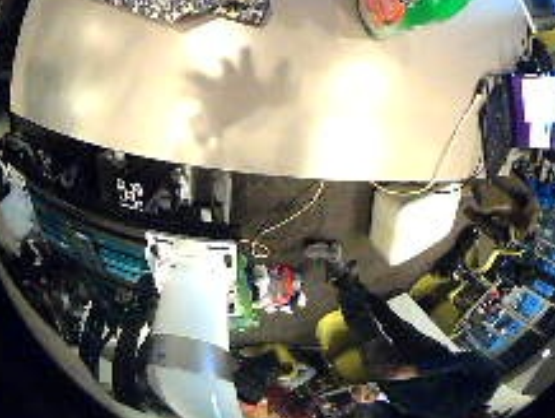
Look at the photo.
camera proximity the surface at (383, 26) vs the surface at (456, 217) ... The surface at (383, 26)
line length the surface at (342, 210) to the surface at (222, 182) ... 89.4 cm
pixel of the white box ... (416, 225)
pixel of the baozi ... No baozi visible
